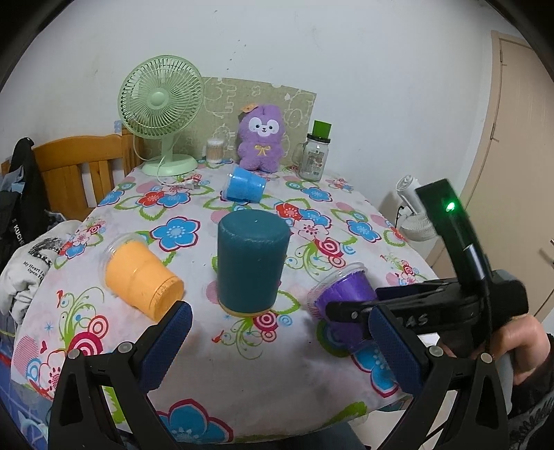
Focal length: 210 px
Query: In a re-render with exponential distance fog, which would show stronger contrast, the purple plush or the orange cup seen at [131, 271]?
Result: the orange cup
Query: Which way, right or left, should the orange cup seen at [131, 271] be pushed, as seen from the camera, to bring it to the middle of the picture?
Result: right
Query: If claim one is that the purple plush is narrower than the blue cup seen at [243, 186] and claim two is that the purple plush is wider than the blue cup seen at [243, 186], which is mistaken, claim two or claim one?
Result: claim one
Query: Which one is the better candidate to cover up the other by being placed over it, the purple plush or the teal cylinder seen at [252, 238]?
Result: the purple plush
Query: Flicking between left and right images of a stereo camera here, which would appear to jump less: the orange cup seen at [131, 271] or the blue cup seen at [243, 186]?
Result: the blue cup
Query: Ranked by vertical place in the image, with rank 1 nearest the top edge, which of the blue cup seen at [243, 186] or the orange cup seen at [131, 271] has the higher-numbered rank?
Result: the orange cup
